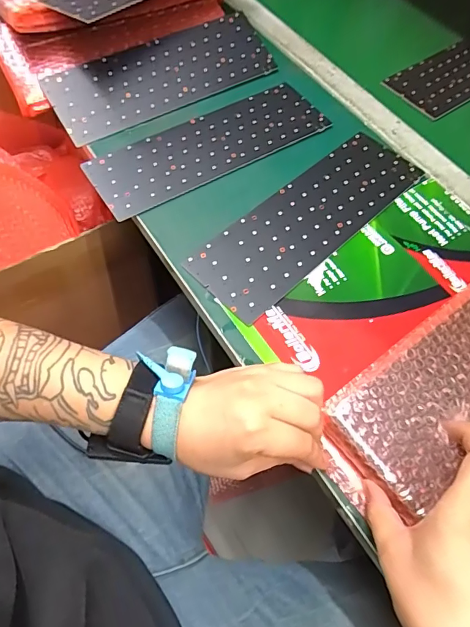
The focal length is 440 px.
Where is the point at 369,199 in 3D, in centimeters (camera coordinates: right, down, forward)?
(14.5, -12.3, 47.5)

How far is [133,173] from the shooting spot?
474 millimetres

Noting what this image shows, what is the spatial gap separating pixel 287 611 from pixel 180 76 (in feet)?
1.99

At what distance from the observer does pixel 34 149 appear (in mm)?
1064

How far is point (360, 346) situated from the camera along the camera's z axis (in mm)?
390

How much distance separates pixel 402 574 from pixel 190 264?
29.8cm

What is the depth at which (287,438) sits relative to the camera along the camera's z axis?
0.954ft

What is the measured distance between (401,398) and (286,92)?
0.41 metres

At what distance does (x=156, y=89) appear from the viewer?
535mm

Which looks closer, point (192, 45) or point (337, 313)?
point (337, 313)

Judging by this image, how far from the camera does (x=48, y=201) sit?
2.863 ft

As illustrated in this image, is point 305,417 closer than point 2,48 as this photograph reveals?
Yes

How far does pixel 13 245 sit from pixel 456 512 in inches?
32.58

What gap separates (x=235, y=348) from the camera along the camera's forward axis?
0.39 m

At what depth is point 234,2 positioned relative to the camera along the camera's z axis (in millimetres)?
665

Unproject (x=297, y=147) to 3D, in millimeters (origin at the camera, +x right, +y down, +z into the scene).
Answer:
(72, -192, 509)

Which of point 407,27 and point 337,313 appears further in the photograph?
point 407,27

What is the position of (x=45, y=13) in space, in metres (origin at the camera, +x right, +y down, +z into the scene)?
(-0.212, -0.337, 0.492)

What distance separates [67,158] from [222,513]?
0.91 meters

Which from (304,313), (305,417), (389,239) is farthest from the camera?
(389,239)

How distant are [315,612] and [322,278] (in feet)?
1.08

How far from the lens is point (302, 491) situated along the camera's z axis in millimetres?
975

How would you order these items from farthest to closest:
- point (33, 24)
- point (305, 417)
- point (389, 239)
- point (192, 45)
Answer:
point (192, 45)
point (33, 24)
point (389, 239)
point (305, 417)
